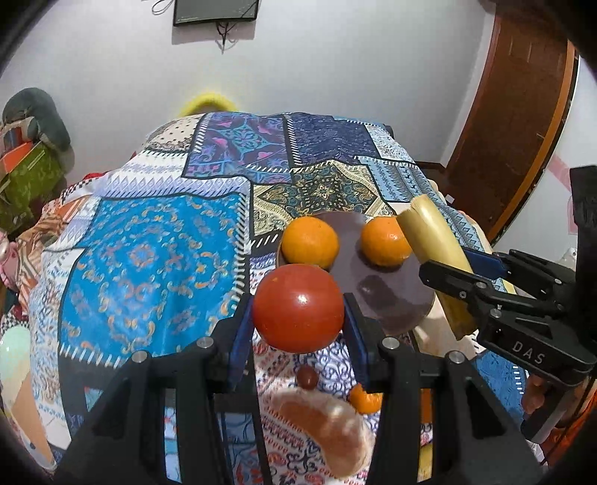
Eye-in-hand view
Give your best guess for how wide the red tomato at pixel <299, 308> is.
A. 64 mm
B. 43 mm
B
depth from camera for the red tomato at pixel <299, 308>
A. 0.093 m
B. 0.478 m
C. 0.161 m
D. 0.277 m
A
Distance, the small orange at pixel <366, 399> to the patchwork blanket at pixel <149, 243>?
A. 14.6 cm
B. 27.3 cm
B
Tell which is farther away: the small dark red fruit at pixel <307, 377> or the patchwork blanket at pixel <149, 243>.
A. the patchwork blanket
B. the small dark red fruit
A
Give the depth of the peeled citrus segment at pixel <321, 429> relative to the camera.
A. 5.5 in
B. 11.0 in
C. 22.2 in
A
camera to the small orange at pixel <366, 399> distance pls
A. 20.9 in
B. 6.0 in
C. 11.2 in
B
